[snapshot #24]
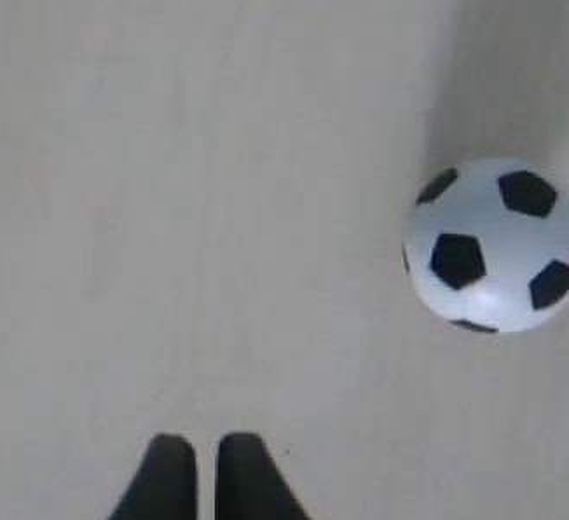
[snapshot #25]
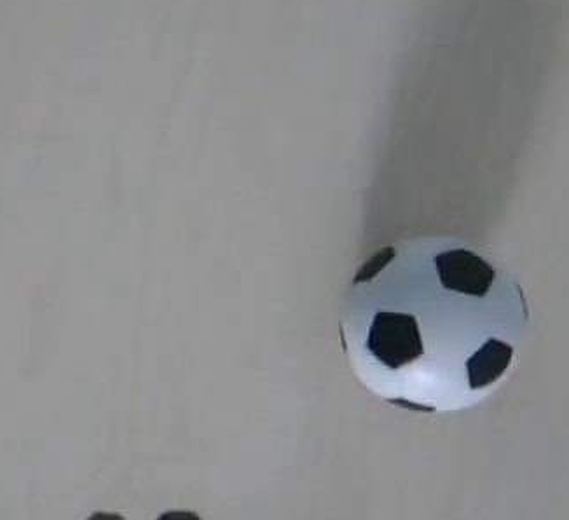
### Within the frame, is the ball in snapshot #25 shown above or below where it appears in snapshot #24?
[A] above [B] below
B

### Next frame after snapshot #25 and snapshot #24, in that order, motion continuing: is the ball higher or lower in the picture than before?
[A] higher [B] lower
A

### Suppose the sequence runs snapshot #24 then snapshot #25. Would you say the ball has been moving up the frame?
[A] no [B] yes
A

